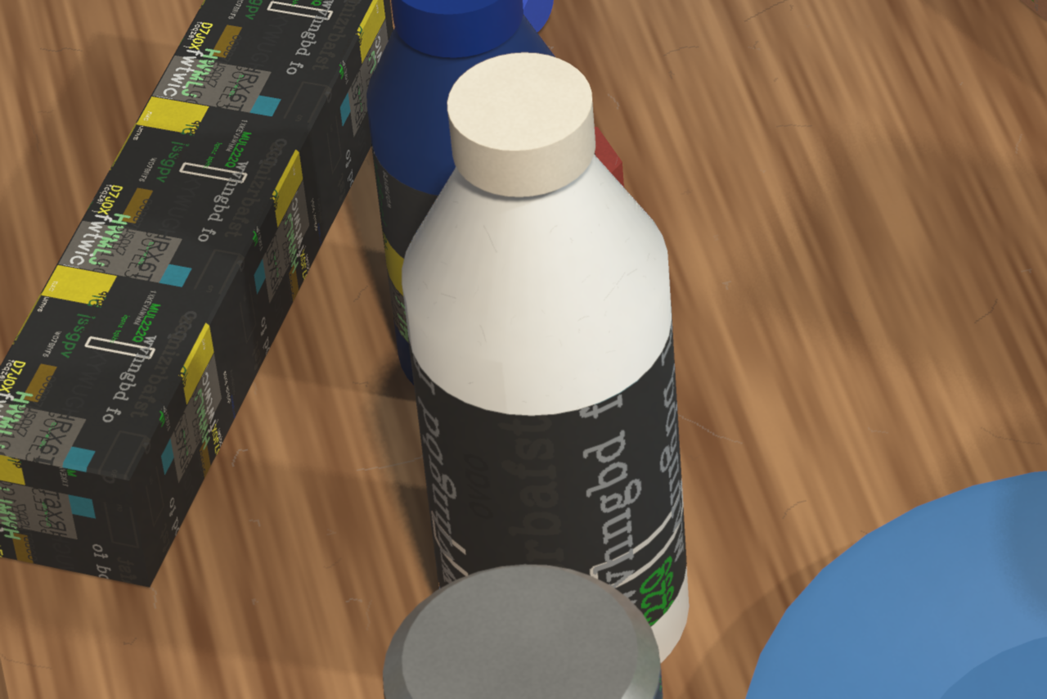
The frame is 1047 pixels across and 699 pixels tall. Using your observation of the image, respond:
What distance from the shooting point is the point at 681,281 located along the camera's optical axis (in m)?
1.083

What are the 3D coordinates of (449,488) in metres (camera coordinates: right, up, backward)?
(-0.016, -0.030, -0.954)

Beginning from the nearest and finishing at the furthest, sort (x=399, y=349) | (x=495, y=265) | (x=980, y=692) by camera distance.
(x=495, y=265) < (x=980, y=692) < (x=399, y=349)

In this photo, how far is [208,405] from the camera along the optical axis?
40.89 inches

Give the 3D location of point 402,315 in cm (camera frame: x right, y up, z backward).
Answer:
(-2.9, 0.8, -104.8)

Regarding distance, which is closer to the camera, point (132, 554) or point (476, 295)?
point (476, 295)

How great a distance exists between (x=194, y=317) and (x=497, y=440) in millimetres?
126

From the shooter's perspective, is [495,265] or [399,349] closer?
[495,265]

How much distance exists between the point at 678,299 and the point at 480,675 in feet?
0.891

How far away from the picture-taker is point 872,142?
3.654 ft

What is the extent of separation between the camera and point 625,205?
92.0 cm

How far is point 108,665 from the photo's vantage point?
1.007m

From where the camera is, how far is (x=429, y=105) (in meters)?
0.993

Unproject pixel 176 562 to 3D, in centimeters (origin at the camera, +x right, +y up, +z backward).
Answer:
(-8.2, -5.0, -102.8)

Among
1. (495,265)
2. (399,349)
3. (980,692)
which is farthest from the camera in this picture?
(399,349)

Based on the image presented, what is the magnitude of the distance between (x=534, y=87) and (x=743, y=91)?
0.237 meters

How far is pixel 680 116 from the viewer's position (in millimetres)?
1126

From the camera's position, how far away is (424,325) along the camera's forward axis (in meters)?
0.922

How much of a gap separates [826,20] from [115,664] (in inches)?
10.85

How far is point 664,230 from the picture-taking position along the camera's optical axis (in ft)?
3.597

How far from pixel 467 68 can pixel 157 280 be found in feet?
0.337

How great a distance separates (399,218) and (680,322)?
8.9 centimetres

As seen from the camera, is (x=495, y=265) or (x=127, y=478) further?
(x=127, y=478)
